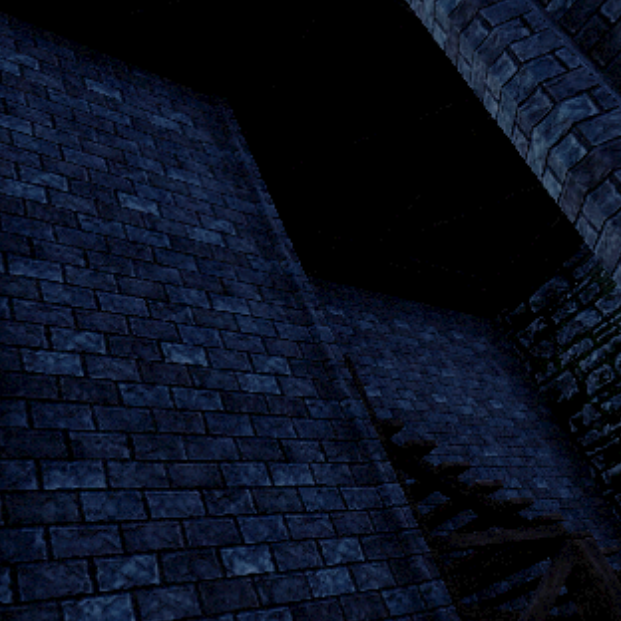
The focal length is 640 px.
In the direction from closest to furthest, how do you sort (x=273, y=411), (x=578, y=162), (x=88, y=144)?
1. (x=578, y=162)
2. (x=273, y=411)
3. (x=88, y=144)

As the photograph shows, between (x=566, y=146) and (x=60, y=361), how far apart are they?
10.0 feet

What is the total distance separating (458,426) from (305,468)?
6.07m

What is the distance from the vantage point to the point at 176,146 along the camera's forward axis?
6.12 metres

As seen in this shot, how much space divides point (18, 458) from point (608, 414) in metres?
10.7

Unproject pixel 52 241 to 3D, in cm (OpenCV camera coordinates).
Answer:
(-175, -44, 428)

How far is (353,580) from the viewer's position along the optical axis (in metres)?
3.81

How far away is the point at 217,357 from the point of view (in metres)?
4.49

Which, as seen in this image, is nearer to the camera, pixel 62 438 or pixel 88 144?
pixel 62 438

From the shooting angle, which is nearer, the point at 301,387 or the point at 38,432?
the point at 38,432

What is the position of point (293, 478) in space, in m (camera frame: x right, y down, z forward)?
(-0.12, 1.13, 4.11)

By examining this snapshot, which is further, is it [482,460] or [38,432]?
[482,460]

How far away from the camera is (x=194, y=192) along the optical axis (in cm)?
578

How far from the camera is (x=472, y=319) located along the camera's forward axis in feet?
41.7

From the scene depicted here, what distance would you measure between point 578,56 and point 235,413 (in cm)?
298

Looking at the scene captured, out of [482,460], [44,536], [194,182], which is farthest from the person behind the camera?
[482,460]

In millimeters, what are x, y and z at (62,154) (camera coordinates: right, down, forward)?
(-1920, -1159, 5009)

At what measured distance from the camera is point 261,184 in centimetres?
654

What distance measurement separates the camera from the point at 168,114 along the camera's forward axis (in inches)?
253

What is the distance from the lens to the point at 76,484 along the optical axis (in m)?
3.13

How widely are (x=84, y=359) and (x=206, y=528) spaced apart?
1262 mm

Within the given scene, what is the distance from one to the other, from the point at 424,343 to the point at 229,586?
8.09m

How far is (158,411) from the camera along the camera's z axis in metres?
3.81
